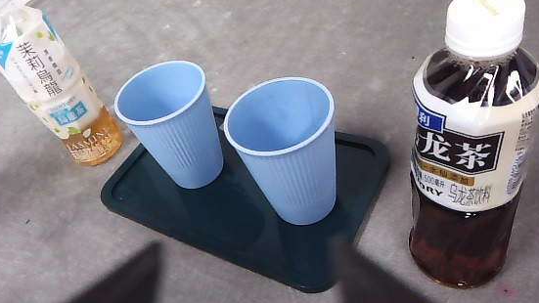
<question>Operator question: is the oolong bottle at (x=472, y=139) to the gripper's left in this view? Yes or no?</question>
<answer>No</answer>
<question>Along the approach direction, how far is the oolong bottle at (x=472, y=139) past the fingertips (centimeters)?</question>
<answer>9.3</answer>
